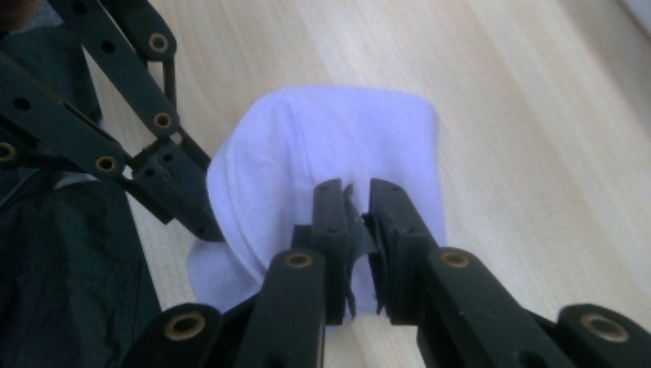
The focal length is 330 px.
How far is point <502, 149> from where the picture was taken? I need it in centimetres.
15.3
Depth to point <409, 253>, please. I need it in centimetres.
7.1
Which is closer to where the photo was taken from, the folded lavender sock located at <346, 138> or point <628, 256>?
folded lavender sock located at <346, 138>
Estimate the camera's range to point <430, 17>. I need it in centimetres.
16.6
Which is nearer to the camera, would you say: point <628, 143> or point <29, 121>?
point <29, 121>
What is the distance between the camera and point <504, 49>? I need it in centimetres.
16.2
